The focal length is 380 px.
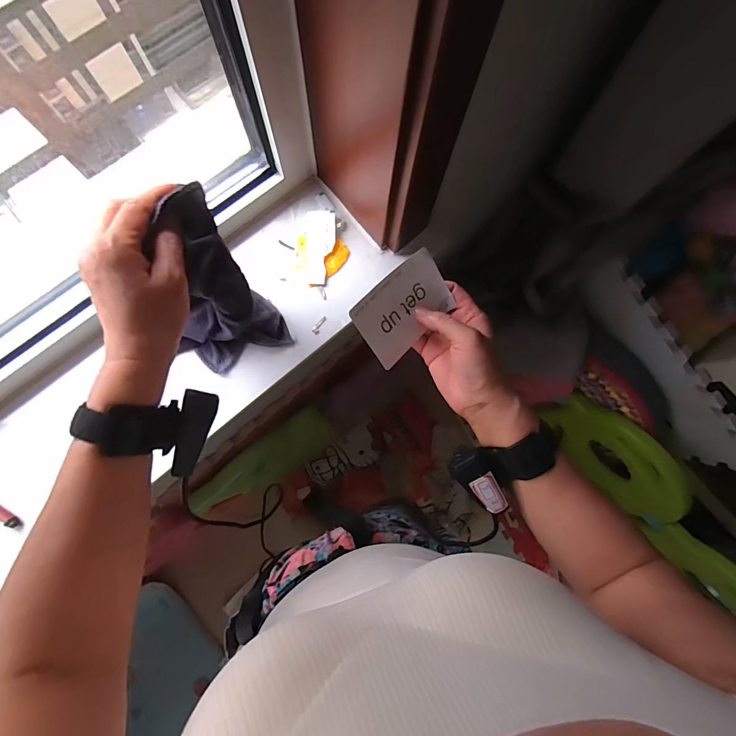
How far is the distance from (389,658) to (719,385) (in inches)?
35.61

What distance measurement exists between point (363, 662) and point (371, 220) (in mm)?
430

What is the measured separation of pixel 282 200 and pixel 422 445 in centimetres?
107.3

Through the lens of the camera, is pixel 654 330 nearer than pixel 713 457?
Yes

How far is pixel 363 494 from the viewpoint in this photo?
1.363m

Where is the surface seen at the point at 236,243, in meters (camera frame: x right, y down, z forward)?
(-0.166, -0.157, 0.486)

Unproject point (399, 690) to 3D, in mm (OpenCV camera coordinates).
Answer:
(15, 152, 181)

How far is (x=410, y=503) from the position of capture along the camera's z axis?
1364 mm

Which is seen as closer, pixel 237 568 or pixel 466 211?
pixel 466 211

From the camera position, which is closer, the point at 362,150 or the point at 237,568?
the point at 362,150

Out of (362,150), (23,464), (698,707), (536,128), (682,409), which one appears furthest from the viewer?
(682,409)

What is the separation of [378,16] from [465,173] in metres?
0.451

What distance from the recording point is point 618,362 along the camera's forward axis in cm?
84.3

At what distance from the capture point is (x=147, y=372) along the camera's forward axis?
289 millimetres

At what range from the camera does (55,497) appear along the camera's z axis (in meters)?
0.266

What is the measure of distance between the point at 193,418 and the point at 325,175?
13.19 inches

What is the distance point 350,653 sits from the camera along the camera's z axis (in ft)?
0.661

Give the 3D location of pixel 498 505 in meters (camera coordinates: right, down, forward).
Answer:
(0.127, 0.133, 0.372)

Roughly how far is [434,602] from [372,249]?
15.40 inches

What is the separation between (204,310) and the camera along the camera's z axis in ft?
1.338

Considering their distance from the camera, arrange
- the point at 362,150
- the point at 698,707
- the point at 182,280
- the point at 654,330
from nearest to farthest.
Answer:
the point at 698,707 → the point at 182,280 → the point at 362,150 → the point at 654,330

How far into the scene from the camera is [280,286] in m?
0.477

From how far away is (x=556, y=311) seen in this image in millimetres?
786
